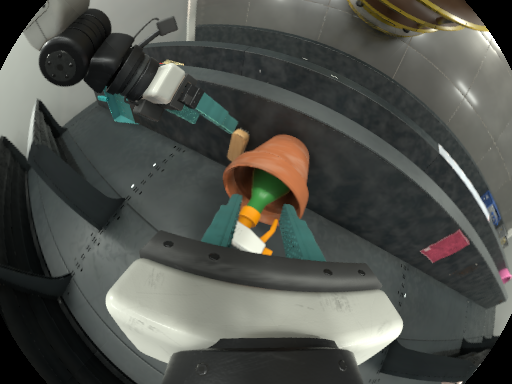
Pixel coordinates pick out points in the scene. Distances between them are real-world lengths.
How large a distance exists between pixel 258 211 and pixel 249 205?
0.67 inches

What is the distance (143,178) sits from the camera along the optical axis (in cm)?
44.5

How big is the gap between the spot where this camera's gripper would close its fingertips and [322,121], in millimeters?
207

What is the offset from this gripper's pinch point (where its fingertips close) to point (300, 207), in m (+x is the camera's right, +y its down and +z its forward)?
(0.062, 0.005, 0.069)

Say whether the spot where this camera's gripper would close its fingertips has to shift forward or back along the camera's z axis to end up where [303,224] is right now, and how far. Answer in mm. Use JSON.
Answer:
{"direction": "back", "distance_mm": 46}

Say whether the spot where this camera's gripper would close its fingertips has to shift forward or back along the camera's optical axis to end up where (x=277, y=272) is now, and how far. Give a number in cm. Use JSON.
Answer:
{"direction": "back", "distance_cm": 12.2}

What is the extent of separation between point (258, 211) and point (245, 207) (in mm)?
22

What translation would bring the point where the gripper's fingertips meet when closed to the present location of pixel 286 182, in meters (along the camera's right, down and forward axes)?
(0.036, -0.032, 0.047)

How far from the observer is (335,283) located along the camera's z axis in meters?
0.06

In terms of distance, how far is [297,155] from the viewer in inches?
11.33

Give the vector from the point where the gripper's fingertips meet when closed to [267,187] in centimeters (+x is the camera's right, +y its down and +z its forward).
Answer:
(1.4, -2.7, 10.2)

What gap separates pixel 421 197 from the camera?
250 millimetres

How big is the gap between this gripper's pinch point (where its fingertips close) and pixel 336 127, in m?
0.21

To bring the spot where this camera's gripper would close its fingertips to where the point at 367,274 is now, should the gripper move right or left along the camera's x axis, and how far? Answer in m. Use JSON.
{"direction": "right", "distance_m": 0.050}

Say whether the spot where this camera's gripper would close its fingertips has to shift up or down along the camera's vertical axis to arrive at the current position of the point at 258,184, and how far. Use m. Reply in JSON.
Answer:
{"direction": "up", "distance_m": 0.032}

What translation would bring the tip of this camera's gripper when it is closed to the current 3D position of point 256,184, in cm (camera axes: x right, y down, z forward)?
(-0.5, -3.2, 10.7)

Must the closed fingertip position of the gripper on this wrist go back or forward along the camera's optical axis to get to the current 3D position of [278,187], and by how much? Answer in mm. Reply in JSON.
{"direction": "forward", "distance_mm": 107}

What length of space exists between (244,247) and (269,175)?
13.2cm

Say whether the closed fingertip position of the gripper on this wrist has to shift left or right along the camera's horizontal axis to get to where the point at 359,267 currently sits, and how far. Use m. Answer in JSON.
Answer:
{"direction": "right", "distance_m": 0.048}

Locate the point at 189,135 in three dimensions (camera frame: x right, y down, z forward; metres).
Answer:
(-0.208, -0.177, 0.487)
